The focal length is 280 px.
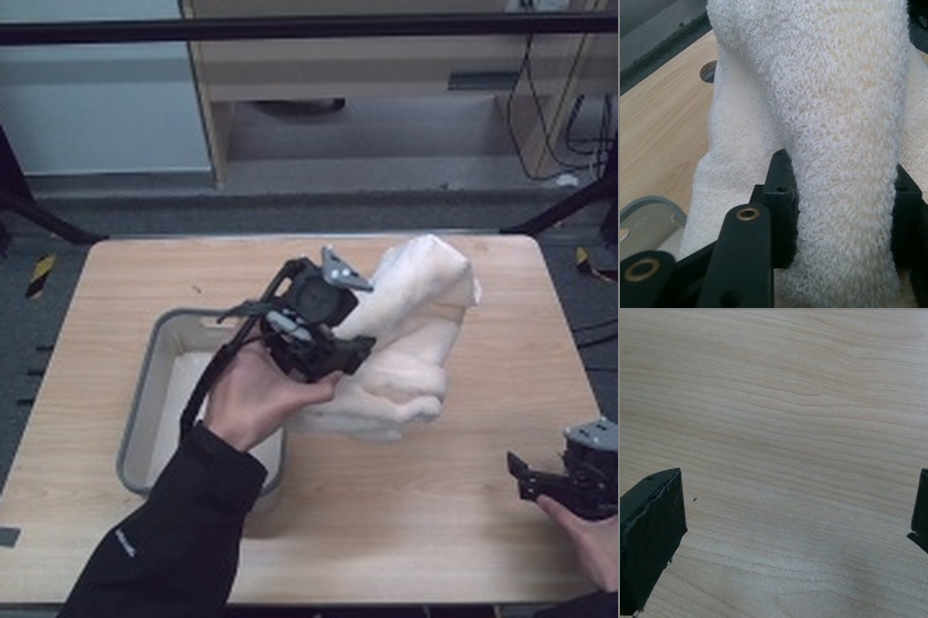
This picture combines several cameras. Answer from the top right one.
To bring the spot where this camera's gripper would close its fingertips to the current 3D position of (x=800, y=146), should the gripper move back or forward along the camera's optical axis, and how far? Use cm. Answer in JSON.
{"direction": "back", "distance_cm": 3.5}

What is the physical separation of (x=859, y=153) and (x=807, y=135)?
1.5cm

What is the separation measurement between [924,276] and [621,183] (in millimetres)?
429

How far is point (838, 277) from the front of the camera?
72 millimetres

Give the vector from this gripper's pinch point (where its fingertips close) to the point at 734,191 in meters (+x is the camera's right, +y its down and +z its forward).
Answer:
(-0.036, 0.008, 0.003)

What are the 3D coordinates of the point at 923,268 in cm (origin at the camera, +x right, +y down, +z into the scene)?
(3.9, 3.0, 6.9)

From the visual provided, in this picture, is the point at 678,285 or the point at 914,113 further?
the point at 914,113

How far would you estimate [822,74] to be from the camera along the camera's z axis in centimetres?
7.3

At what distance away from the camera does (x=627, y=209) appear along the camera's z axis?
296 mm

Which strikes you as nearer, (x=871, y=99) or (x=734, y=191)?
(x=871, y=99)

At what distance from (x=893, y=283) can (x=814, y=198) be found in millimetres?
32

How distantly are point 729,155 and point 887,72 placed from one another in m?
0.075

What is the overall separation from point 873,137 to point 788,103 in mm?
25

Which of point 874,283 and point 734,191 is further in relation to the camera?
point 734,191

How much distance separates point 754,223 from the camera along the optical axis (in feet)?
0.228

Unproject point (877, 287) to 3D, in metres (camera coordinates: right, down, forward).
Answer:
(0.027, 0.036, 0.071)

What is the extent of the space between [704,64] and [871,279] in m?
0.485

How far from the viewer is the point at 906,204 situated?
0.072 meters

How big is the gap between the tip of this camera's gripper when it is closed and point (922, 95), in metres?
0.058

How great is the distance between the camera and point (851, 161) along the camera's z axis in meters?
0.071

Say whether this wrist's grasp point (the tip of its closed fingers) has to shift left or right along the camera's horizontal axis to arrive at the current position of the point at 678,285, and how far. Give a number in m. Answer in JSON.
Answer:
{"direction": "left", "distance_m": 0.042}

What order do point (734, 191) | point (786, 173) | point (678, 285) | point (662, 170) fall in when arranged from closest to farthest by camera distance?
1. point (678, 285)
2. point (786, 173)
3. point (734, 191)
4. point (662, 170)

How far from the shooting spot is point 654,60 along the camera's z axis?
1.471m

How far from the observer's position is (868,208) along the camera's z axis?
7.1cm

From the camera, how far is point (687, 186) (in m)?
0.396

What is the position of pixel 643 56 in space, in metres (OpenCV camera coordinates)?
(-0.624, -0.475, 1.406)

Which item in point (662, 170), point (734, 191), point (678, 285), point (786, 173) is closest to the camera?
point (678, 285)
